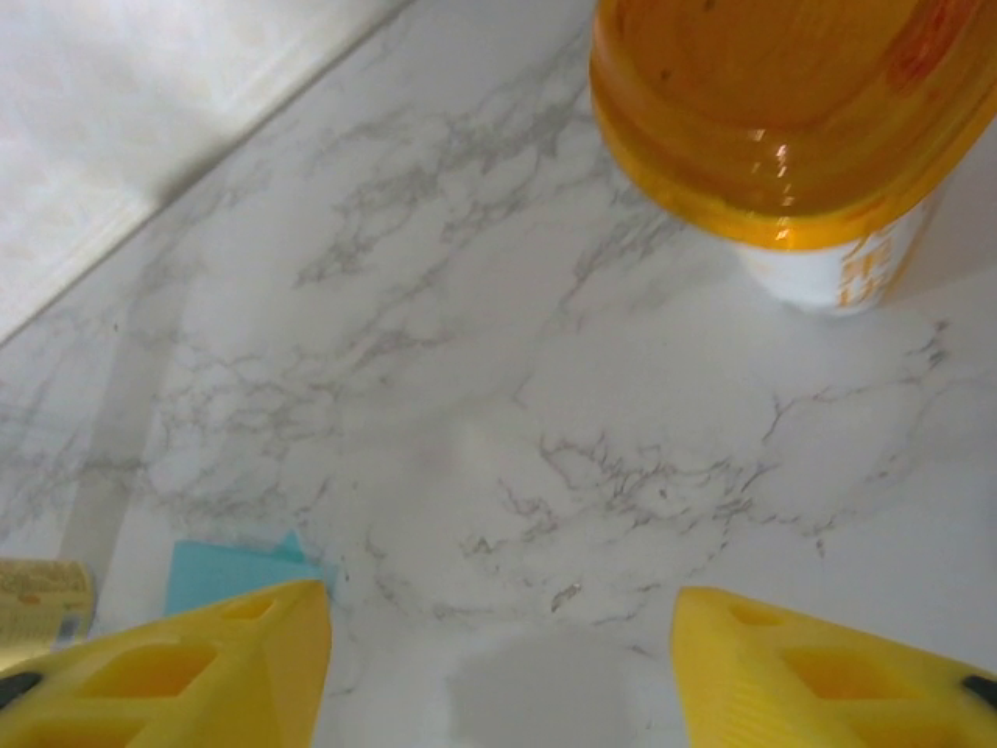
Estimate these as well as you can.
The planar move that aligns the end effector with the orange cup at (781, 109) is 2.4 inches right and 2.7 inches up.
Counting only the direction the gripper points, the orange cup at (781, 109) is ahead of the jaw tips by 3.0 inches.
